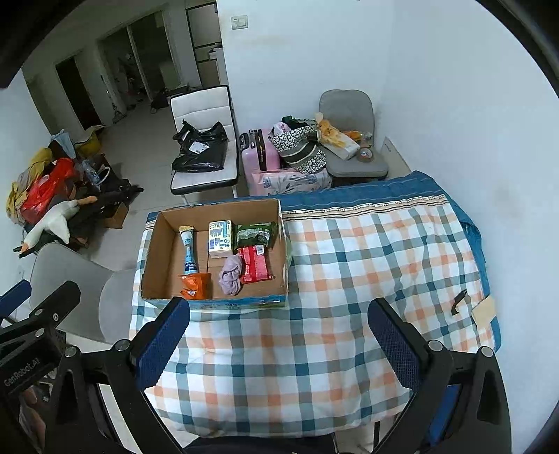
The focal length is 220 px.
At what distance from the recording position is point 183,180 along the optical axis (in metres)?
1.177

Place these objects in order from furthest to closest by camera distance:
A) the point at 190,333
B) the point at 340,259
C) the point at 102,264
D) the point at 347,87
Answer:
the point at 102,264 > the point at 347,87 > the point at 340,259 > the point at 190,333

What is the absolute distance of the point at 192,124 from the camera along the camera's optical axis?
1200mm

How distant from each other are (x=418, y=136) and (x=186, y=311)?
117.7cm

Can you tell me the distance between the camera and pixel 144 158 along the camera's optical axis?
6.798ft

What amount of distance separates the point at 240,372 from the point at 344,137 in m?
1.291

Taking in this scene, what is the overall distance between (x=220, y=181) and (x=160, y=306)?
33.98 inches

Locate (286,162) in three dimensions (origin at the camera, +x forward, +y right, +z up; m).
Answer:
(1.292, 0.052, 0.471)

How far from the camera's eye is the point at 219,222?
0.573 m

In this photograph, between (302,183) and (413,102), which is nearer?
(413,102)

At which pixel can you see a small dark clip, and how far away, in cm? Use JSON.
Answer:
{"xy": [454, 309], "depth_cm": 45.4}

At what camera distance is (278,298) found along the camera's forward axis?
41.3 centimetres

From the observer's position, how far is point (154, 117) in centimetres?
269.8

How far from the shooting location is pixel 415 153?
2.937 feet

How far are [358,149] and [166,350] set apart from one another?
4.468ft

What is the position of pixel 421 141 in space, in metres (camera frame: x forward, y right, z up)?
(0.818, 0.710, 0.476)

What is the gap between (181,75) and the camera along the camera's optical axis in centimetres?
276.5

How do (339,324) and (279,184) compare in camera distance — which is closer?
(339,324)
